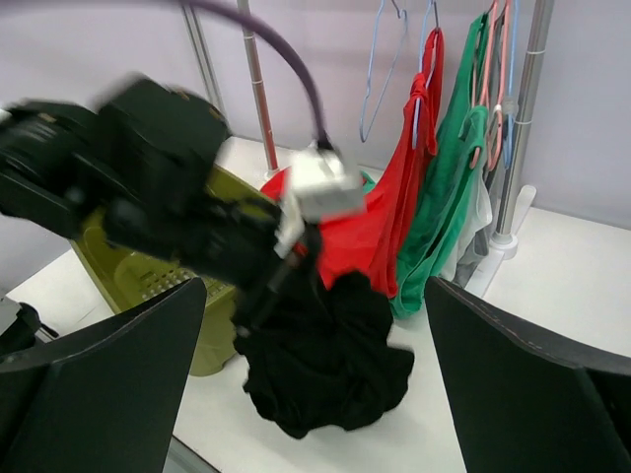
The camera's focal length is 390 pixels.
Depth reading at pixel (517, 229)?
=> 74.0 centimetres.
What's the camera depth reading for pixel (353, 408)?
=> 37.3 centimetres.
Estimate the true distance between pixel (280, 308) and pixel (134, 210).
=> 13.9 centimetres.
